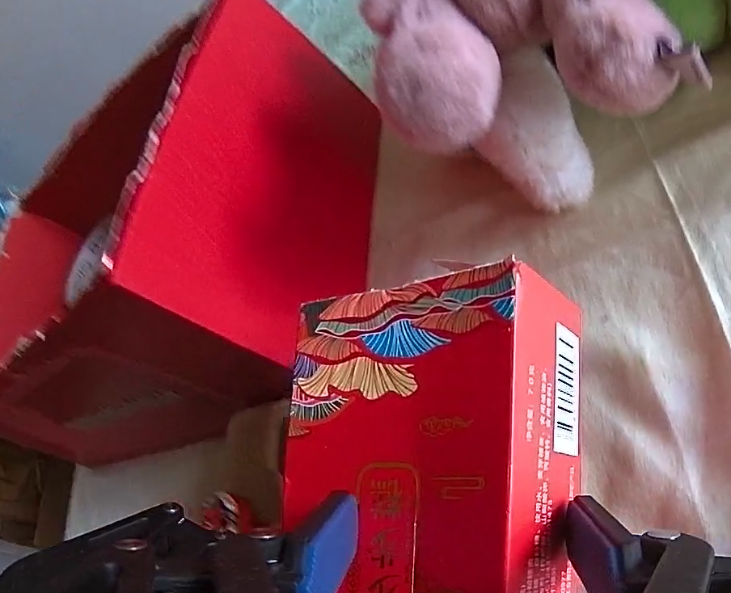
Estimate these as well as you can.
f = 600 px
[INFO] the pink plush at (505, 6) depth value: 0.162 m
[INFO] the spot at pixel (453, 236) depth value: 0.263 m
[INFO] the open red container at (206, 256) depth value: 0.217 m
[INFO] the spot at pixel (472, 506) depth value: 0.118 m
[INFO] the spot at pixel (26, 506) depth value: 1.196 m
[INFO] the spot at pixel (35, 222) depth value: 0.442 m
